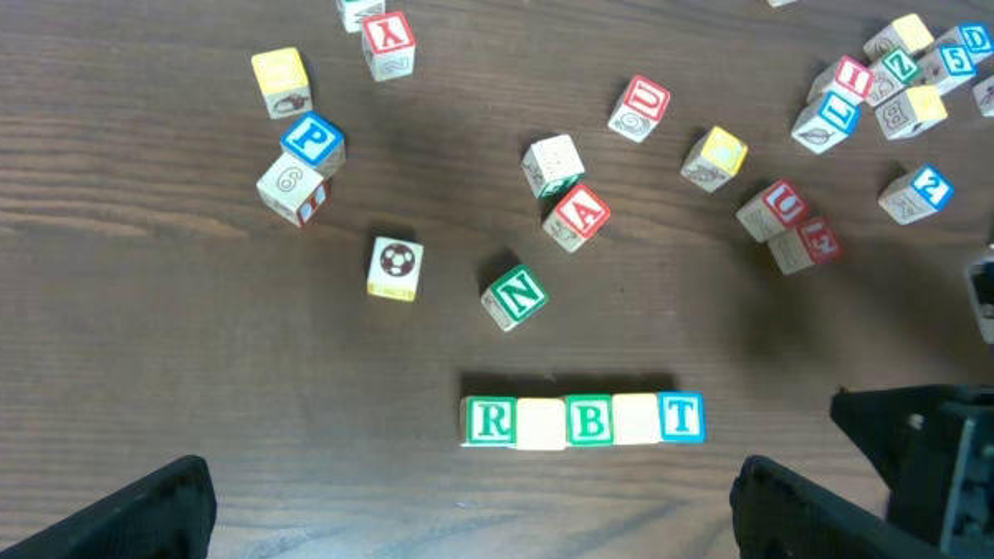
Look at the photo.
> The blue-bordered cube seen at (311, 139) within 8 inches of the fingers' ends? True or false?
false
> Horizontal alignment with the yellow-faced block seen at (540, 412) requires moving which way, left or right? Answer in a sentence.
I'd say right.
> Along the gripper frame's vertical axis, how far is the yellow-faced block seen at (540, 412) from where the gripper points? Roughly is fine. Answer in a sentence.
Go 5 inches down.
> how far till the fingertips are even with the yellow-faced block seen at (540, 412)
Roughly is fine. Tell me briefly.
Something like 7 inches.
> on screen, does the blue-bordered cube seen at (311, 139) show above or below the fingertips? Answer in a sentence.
The blue-bordered cube seen at (311, 139) appears above the fingertips in the image.
